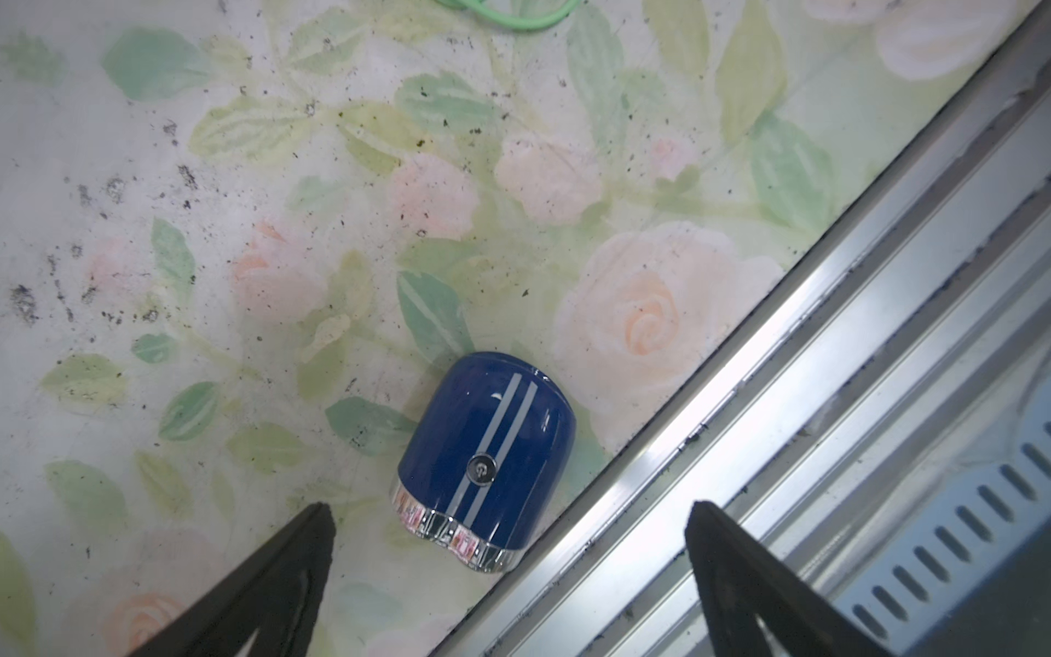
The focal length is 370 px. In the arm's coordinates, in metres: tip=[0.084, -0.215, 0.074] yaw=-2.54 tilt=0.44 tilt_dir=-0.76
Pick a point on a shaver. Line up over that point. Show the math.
Shaver: pixel (488, 455)
Going straight down, the gripper lands at: (522, 480)
Offset right in the picture ≈ -0.011 m
Offset up in the picture ≈ 0.007 m
Picture right, in the arm's axes = (cos(yaw), sin(yaw)) = (cos(-2.54), sin(-2.54)) = (-0.824, -0.566)
Picture up, in the arm's axes = (-sin(yaw), cos(yaw)) = (0.566, -0.824)
Move = offset right × picture right + offset up × picture up = -0.011 × (-0.824, -0.566) + 0.007 × (0.566, -0.824) = (0.013, 0.000) m
Goal = tip + move = (0.084, -0.215) + (0.013, 0.000) = (0.097, -0.215) m
Distance to move = √(0.013² + 0.000²) = 0.013 m
Lined up already (within 0.02 m)? 0.013 < 0.02, so yes
